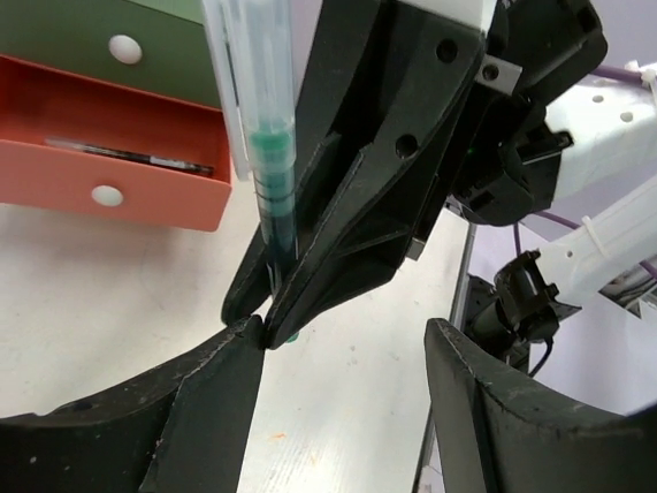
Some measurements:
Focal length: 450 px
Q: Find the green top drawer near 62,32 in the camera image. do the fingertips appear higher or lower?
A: Lower.
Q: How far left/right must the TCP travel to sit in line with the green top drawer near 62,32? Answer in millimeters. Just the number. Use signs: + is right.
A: -215
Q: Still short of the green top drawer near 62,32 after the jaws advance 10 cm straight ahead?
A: Yes.
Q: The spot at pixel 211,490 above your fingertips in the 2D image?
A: No.
